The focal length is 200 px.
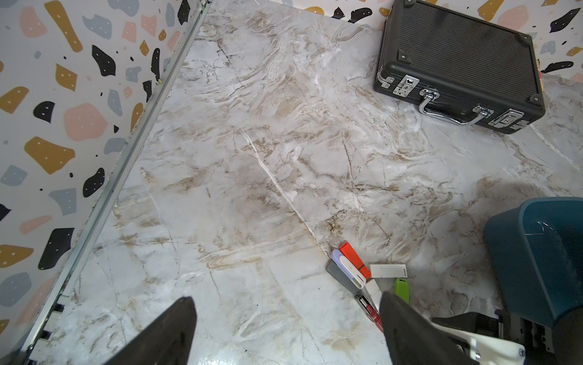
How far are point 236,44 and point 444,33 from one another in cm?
40.7

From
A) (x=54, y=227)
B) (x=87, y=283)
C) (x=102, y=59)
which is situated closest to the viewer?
(x=87, y=283)

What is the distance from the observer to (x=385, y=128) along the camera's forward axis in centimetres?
39.0

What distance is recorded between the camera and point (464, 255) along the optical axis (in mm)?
328

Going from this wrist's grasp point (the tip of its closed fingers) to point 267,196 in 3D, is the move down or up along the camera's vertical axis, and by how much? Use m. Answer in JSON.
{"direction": "up", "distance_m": 0.038}

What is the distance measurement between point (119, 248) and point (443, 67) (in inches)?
23.16

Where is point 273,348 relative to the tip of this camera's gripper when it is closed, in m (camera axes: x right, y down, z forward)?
(-0.020, 0.144, 0.169)

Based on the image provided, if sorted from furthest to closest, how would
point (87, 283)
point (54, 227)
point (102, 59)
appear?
point (102, 59) > point (54, 227) > point (87, 283)

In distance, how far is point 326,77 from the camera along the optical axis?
41.5 cm

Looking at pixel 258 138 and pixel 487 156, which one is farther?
pixel 487 156

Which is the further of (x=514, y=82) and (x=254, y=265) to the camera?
(x=514, y=82)

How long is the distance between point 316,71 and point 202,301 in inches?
16.87

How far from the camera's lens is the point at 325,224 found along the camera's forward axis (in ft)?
1.054

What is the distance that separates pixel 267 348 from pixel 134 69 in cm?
47.5

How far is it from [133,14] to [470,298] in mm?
685

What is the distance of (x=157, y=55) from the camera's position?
1.348 feet

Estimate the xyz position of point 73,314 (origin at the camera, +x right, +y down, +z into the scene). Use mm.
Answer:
(-269, 148, 255)

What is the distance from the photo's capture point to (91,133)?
0.313 meters

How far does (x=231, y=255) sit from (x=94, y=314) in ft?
0.579

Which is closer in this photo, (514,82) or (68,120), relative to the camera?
(68,120)

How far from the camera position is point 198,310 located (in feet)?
0.883

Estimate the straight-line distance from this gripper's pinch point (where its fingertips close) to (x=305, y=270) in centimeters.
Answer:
21.3

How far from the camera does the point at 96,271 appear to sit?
0.272m

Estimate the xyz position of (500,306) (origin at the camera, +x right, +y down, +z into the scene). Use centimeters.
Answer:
(32.1, 16.7, 30.8)

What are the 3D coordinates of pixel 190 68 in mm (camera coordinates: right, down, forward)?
(-187, -213, 389)

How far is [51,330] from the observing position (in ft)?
0.822

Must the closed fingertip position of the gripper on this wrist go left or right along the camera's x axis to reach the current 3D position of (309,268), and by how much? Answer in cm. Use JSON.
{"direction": "right", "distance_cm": 3.1}
